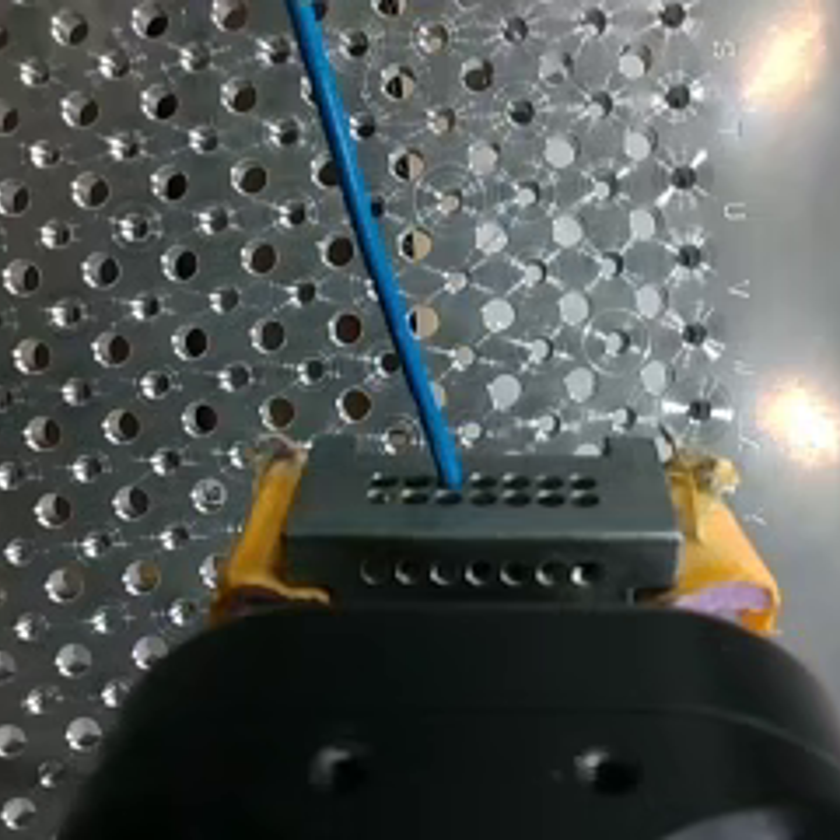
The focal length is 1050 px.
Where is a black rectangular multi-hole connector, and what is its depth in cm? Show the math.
Position in the image: (551, 530)
Opposite edges: (288, 521), (673, 521)
Apparent size = 673 - 288 = 385 px
Physical size ≈ 4.1 cm
Depth = focal length × physical size / apparent size = 1050 × 4.1 / 385 = 11.2 cm
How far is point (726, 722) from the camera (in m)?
0.077
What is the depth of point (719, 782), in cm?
7.2
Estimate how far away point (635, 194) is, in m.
0.281
